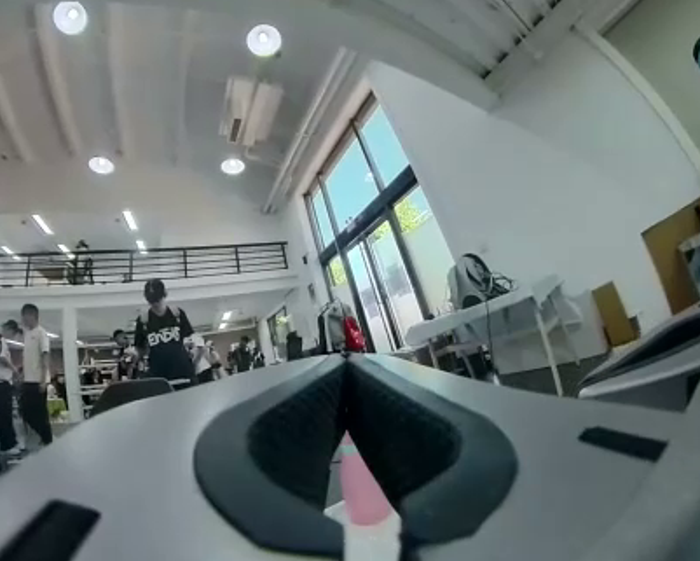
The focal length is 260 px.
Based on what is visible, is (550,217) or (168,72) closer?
(550,217)

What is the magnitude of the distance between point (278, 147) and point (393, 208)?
373.2 centimetres

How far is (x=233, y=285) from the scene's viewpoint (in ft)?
19.230

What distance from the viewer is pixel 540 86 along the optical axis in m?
1.633

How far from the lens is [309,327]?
20.878 ft

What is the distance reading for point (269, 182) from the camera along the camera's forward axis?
7.001m

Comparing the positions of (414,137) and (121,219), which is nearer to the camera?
(414,137)

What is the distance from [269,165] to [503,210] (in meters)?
5.921

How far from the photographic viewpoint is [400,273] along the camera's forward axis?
13.371 feet

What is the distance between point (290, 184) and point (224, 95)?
8.468 feet

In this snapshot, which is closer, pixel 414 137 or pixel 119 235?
pixel 414 137

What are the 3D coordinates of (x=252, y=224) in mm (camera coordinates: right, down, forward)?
(-2630, -1448, 6683)

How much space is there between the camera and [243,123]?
14.283 feet

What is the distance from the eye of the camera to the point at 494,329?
2.057 meters

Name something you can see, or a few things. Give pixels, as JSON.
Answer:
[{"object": "pink bottle", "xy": [362, 483]}]

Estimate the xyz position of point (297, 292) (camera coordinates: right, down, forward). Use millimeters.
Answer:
(-1339, 330, 6751)

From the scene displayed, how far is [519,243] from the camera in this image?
2.215 m

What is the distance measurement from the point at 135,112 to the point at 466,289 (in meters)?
6.813
